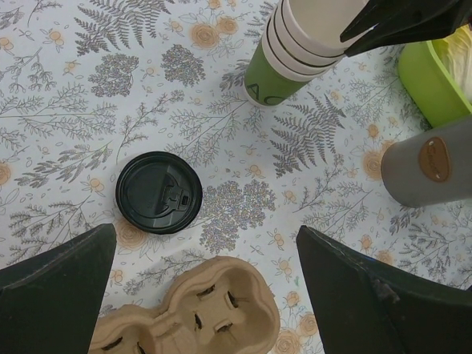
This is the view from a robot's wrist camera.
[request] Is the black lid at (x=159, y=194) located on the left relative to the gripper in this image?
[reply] Yes
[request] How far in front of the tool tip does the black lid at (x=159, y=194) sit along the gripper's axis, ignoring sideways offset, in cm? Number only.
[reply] 15.1
